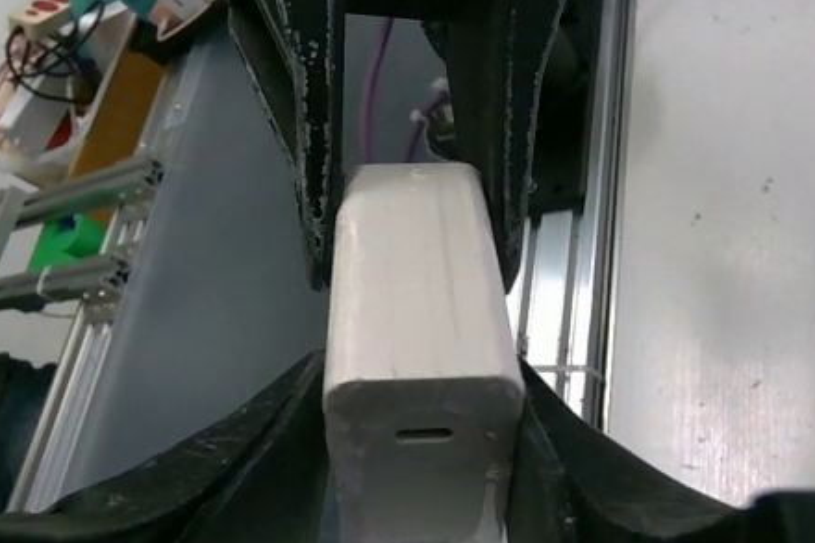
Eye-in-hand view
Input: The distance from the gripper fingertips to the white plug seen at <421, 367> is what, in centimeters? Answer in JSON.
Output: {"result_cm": 3.8}
